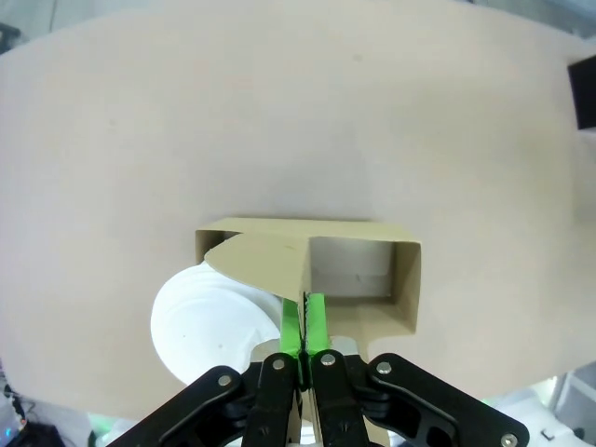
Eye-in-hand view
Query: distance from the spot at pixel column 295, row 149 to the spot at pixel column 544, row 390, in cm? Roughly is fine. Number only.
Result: 73
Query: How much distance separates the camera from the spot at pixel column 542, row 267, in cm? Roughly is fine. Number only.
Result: 42
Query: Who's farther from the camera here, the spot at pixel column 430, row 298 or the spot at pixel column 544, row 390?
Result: spot at pixel column 544, row 390
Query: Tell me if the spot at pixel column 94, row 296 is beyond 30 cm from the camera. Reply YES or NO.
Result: YES
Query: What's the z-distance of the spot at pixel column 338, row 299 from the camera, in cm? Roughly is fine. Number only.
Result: 40
